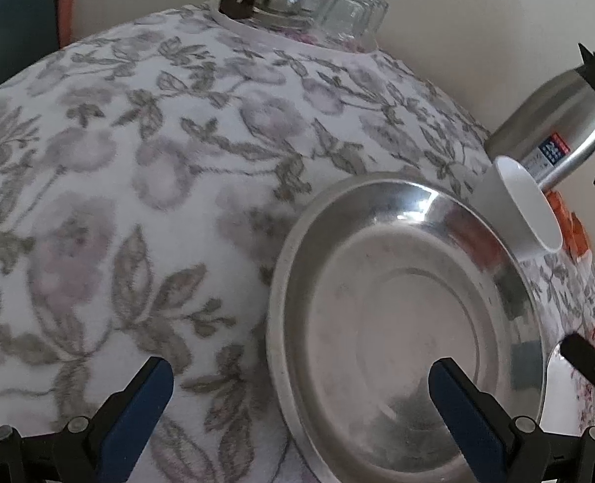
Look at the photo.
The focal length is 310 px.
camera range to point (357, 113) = 29.3 centimetres
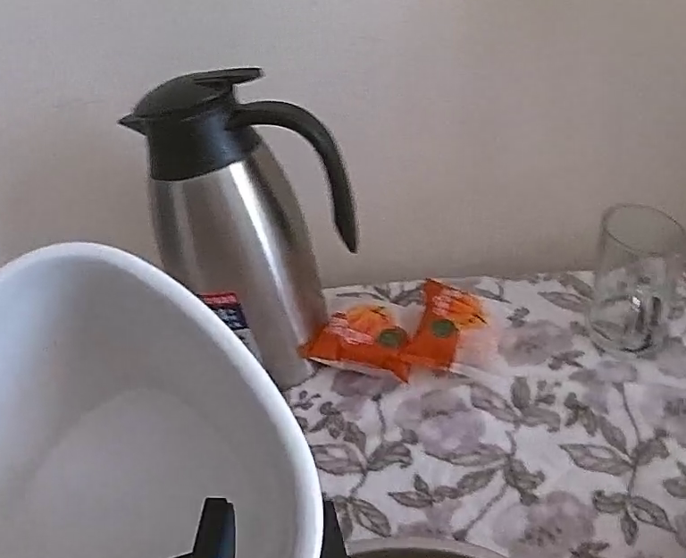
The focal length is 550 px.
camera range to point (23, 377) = 12.8 centimetres
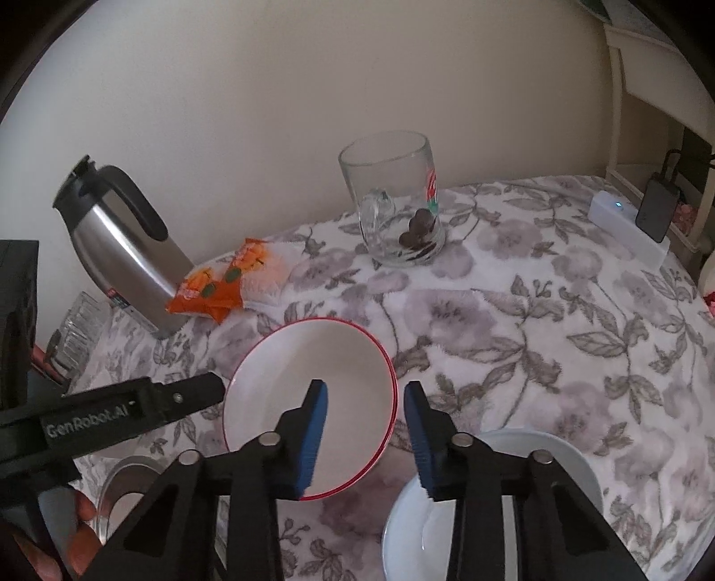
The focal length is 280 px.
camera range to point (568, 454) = 9.4 centimetres
